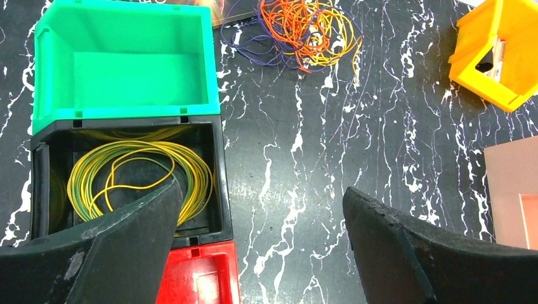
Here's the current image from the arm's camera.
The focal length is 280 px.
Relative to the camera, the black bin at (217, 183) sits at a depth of 26.0 centimetres.
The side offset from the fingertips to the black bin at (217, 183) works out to 4.2 centimetres to the left.
